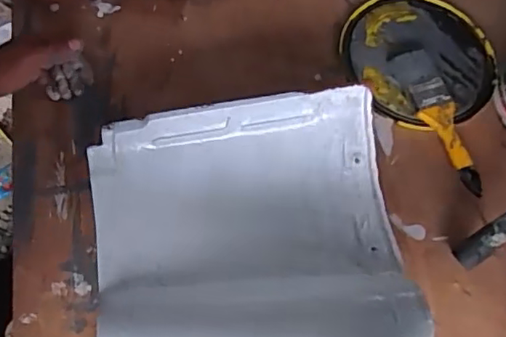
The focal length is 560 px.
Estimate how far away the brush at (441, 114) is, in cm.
67.5
